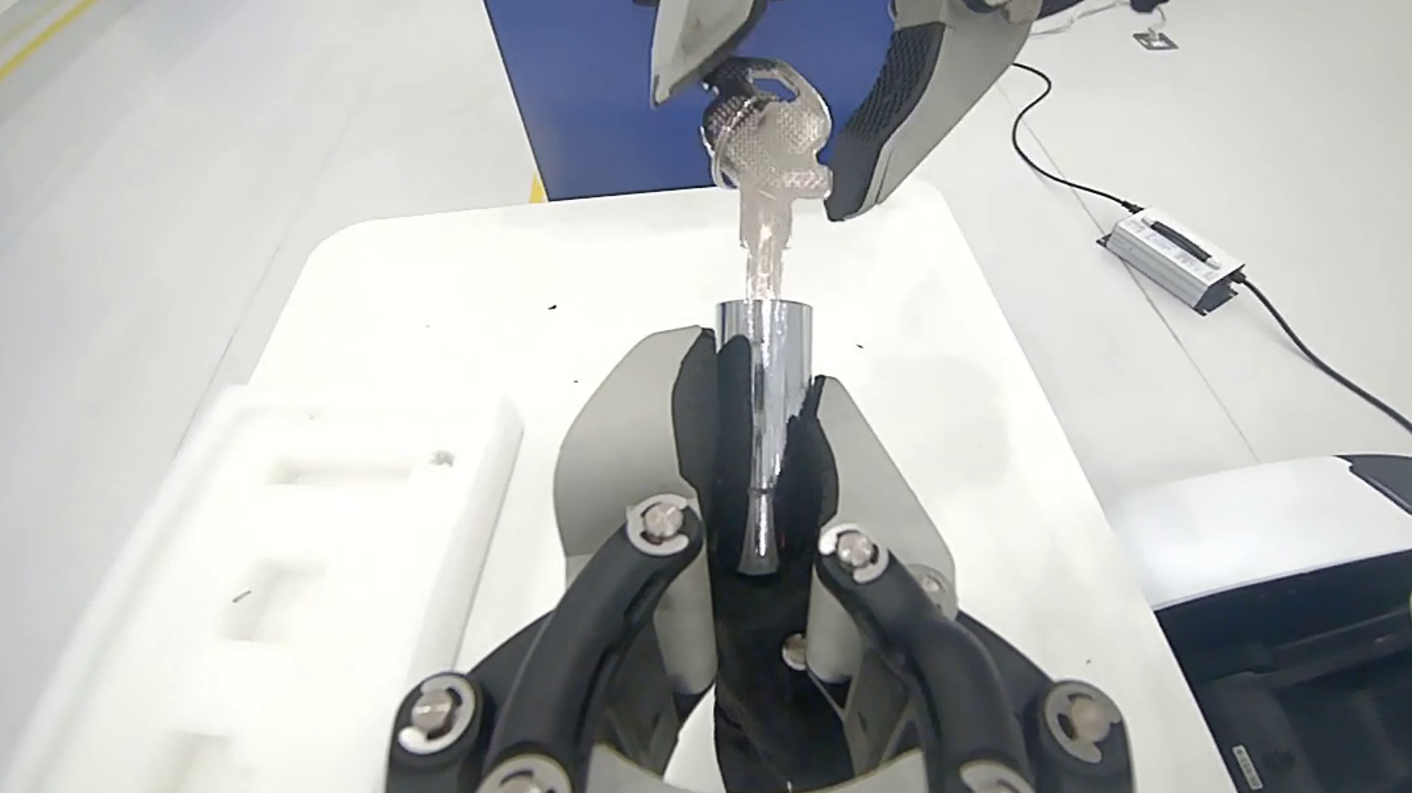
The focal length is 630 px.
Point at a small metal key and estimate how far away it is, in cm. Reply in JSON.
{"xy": [765, 140], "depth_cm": 11.8}
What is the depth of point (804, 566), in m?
0.11
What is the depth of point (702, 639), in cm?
9.3
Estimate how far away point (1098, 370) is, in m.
1.26
